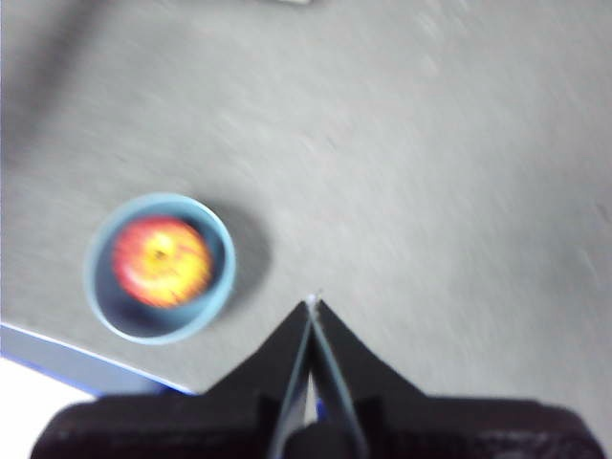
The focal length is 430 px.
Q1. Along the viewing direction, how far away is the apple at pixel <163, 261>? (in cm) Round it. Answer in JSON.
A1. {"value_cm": 34}

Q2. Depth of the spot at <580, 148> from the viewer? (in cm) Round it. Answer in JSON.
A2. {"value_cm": 40}

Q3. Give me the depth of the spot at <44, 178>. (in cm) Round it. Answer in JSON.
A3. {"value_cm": 45}

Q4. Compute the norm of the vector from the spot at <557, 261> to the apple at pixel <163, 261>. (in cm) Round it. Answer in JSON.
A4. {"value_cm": 33}

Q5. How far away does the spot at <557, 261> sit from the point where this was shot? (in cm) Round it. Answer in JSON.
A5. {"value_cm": 37}

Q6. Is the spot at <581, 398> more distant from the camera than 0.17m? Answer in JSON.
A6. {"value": true}

